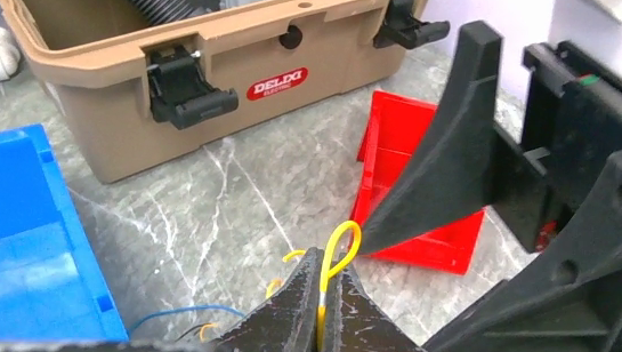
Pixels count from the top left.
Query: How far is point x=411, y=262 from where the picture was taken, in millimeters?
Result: 472 millimeters.
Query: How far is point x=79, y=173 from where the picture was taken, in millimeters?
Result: 517 millimeters.
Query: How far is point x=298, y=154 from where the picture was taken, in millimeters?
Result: 575 millimeters.
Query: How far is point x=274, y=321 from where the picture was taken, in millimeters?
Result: 90 millimeters.
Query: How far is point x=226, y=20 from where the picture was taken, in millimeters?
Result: 425 millimeters.
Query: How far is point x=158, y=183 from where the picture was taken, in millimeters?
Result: 523 millimeters.
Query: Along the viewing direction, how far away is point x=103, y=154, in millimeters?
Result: 467 millimeters.
